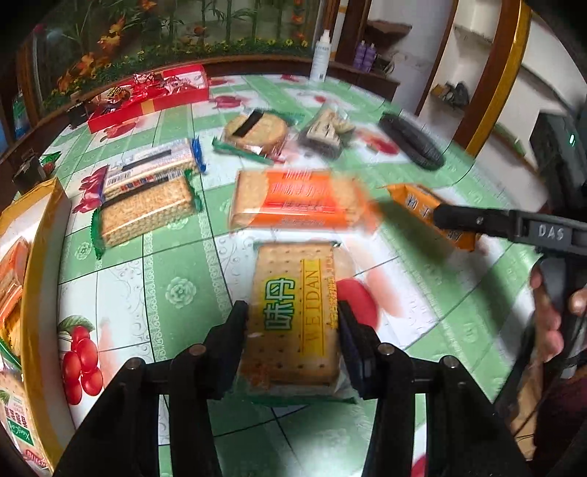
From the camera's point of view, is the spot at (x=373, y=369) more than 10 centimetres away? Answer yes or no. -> No
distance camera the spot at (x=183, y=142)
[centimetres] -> 21.0 centimetres.
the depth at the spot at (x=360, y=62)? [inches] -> I'd estimate 41.9 inches.
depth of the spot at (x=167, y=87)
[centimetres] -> Roughly 34.9 centimetres.
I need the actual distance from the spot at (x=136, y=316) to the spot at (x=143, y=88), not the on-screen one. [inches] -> They're about 19.7 inches apart.
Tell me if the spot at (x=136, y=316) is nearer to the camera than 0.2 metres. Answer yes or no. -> Yes
